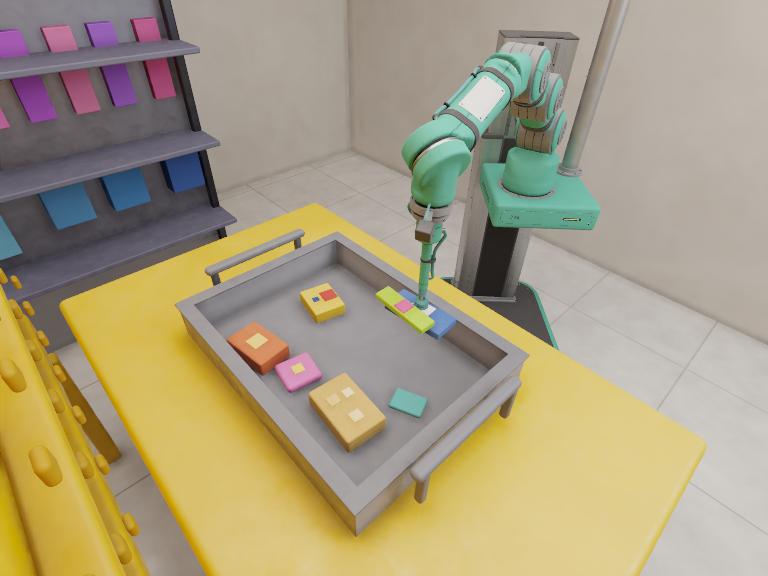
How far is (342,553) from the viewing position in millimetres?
690

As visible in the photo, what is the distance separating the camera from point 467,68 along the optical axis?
2.617 meters

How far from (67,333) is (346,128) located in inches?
99.02

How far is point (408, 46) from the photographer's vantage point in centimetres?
286.5

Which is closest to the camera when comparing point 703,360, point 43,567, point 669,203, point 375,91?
point 43,567

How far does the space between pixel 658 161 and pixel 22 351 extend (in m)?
2.430

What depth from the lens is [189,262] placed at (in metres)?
1.272

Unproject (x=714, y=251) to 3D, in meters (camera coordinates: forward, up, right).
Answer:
(2.072, 0.172, 1.561)

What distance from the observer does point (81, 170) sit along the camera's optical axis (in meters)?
1.537

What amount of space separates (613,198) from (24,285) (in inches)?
104.82

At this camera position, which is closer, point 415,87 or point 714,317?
point 714,317

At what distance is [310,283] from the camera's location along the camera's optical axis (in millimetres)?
1191

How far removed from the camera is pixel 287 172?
134.09 inches

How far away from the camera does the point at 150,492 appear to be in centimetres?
147.2

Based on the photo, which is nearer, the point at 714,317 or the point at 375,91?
the point at 714,317

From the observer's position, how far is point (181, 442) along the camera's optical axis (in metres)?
0.831

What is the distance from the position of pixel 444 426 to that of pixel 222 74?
2.766 m

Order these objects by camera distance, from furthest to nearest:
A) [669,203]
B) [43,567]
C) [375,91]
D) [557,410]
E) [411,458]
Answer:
[375,91] → [669,203] → [557,410] → [411,458] → [43,567]

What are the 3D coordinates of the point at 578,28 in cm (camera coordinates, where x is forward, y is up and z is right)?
(209.4, 123.9, 92.8)

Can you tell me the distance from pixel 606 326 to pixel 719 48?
123.8 centimetres

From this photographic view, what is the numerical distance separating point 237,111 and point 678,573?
10.465 feet

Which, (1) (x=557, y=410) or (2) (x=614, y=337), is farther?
(2) (x=614, y=337)

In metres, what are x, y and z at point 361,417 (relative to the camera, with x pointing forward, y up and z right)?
(0.821, -0.242, -0.042)
